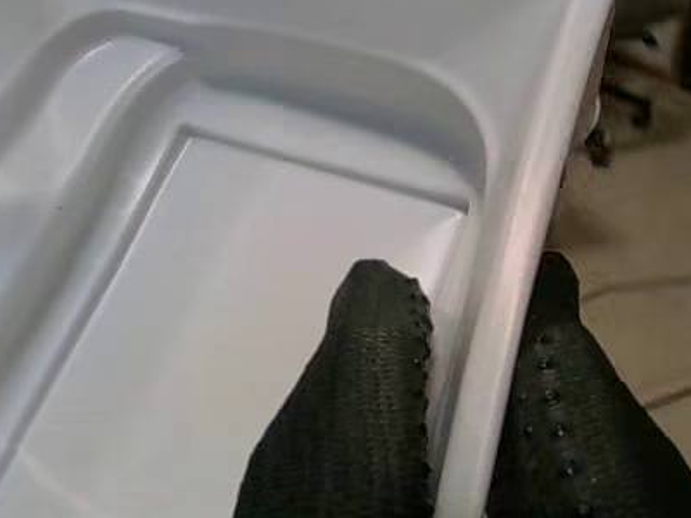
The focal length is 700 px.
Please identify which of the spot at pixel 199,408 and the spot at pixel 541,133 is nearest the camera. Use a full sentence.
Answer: In this photo, of the spot at pixel 199,408 and the spot at pixel 541,133, the one closer to the camera is the spot at pixel 541,133.
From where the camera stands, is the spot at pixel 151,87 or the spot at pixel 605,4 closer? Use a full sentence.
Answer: Of the two, the spot at pixel 151,87 and the spot at pixel 605,4, the one nearest the camera is the spot at pixel 605,4.
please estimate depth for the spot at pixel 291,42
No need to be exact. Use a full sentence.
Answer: The distance between the camera and the spot at pixel 291,42 comes out to 130 mm.
